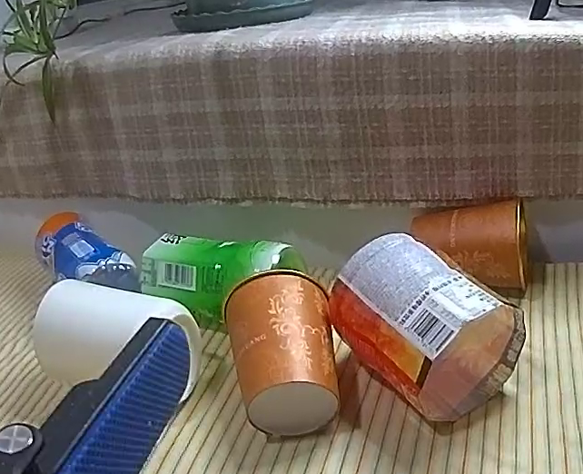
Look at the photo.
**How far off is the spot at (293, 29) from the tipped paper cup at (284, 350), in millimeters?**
~269 mm

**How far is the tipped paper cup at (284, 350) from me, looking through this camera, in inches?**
Roughly 12.1 in.

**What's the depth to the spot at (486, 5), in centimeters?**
The depth is 48.9 cm.

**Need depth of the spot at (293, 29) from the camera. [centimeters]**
About 44.2 cm from the camera.

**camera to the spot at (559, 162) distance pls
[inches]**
15.3 in.

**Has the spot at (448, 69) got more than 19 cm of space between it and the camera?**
Yes.

